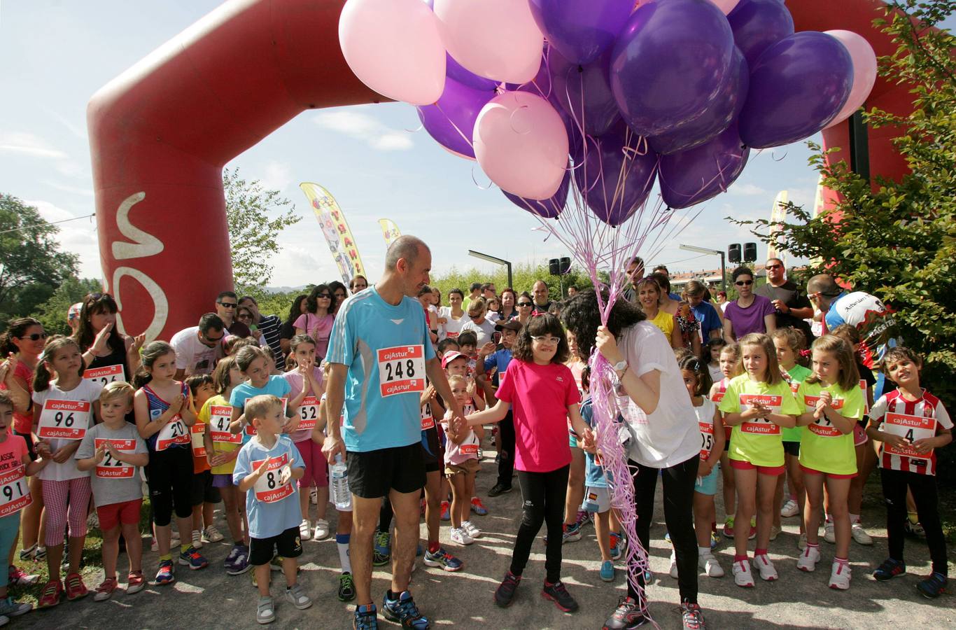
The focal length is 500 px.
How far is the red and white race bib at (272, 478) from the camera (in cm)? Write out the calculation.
Edge pixels: (273, 456), (273, 503)
True span ≈ 27.7 cm
Span in pixels = 503 - 456 = 47 px
Distance from the camera = focal length * true span / span in pixels = 500 * 27.7 / 47 = 294.7 cm
